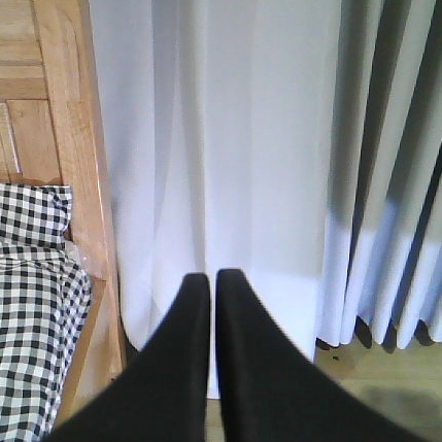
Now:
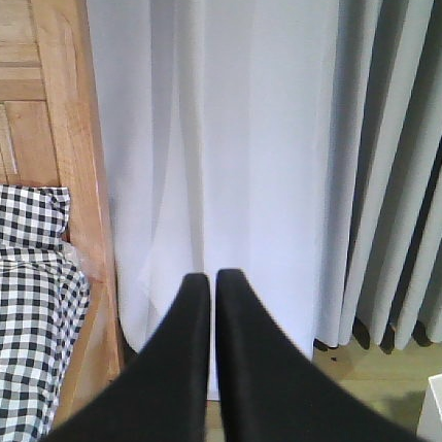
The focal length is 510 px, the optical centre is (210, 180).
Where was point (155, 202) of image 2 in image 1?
[157, 201]
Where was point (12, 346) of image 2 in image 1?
[15, 344]
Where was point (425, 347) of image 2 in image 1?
[426, 346]
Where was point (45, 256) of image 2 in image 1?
[48, 254]
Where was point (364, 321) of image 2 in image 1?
[366, 321]
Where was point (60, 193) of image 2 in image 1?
[62, 191]
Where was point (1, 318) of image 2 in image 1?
[4, 316]
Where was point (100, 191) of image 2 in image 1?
[102, 189]
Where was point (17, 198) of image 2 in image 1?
[19, 196]
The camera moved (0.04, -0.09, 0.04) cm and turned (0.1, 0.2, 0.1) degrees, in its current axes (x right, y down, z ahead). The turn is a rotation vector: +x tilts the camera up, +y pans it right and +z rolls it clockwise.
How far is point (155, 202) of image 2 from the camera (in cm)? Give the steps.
In image 1: (157, 201)
Lens distortion: small
With the camera's turn undone = (157, 201) rotated by (-0.1, -0.2, -0.1) degrees = (155, 202)
Disparity in x = 155 - 155 = 0 px, too small to triangulate
Depth by eye ≈ 97.1 cm
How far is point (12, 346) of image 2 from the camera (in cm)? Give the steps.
In image 1: (15, 344)
Lens distortion: small
With the camera's turn undone = (15, 344) rotated by (-0.1, -0.2, -0.1) degrees = (13, 346)
Disparity in x = 13 - 12 = 1 px, too small to triangulate
Depth by eye ≈ 63.9 cm
